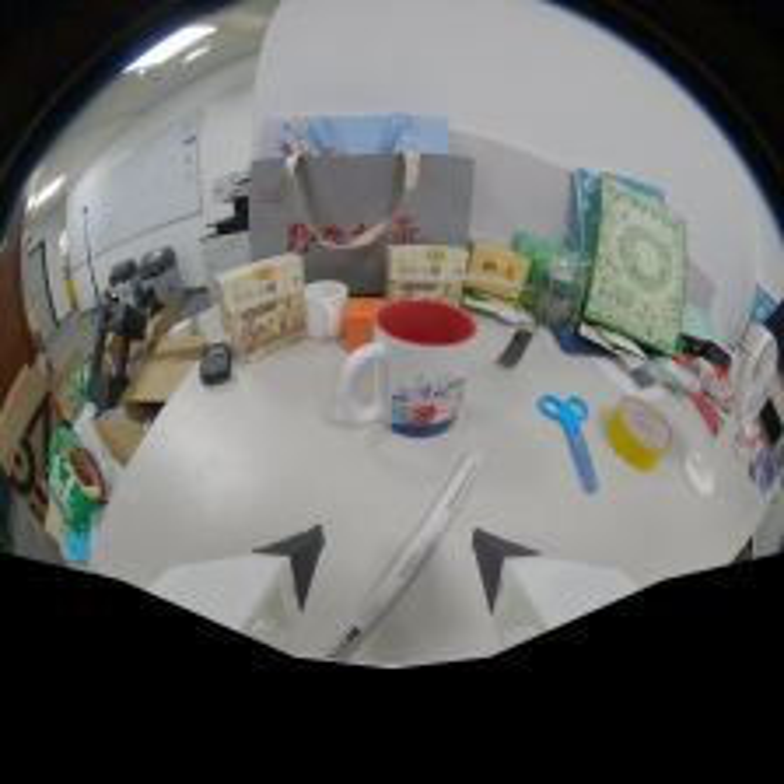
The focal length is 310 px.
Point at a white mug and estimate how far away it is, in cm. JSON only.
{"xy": [421, 348], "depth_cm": 20.7}
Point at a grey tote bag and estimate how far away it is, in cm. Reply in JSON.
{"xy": [341, 215], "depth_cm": 34.2}
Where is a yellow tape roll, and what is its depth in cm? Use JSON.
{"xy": [638, 432], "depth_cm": 22.6}
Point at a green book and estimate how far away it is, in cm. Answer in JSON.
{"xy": [638, 285], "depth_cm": 35.2}
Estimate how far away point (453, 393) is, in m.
0.239
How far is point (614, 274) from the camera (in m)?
0.368
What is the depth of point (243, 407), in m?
0.284
